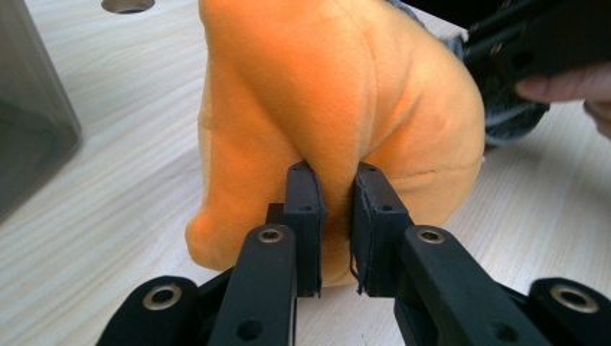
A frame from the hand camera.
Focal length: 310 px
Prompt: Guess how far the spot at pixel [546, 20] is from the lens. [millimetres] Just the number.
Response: 133

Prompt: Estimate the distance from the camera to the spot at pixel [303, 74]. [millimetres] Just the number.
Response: 105

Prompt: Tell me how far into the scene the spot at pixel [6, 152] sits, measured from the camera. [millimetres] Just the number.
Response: 183

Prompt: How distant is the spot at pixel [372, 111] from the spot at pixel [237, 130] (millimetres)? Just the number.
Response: 48

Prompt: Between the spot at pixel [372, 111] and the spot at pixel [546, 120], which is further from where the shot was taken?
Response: spot at pixel [546, 120]

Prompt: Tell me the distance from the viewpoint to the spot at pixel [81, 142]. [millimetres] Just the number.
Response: 195

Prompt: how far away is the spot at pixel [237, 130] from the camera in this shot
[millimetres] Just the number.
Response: 101

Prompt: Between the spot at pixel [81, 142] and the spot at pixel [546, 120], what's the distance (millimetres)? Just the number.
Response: 351

